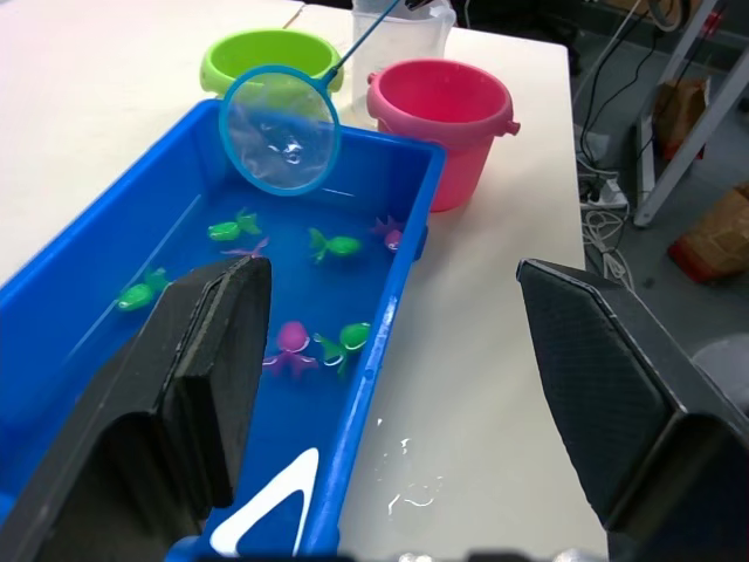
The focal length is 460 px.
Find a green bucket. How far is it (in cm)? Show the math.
Position in the image: (242, 52)
Edge pixels: (200, 70), (331, 45)
Apparent size = √((331 − 200)² + (70 − 45)²) = 133 px
True size ≈ 11.0 cm
Distance from the camera = focal length × true size ÷ apparent size = 460 × 11.0 ÷ 133 = 38.0 cm
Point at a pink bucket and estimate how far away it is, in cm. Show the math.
Position in the image: (451, 104)
Edge pixels: (410, 61), (482, 169)
Apparent size = √((482 − 410)² + (169 − 61)²) = 130 px
True size ≈ 10.5 cm
Distance from the camera = focal length × true size ÷ apparent size = 460 × 10.5 ÷ 130 = 37.2 cm
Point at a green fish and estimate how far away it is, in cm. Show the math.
Position in the image: (342, 246)
Edge pixels: (310, 246), (359, 242)
Apparent size = √((359 − 310)² + (246 − 242)²) = 49 px
True size ≈ 3.5 cm
Distance from the camera = focal length × true size ÷ apparent size = 460 × 3.5 ÷ 49 = 32.9 cm
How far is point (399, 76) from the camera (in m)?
0.360
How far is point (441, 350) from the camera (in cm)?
28.7
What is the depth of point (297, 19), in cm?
65.5
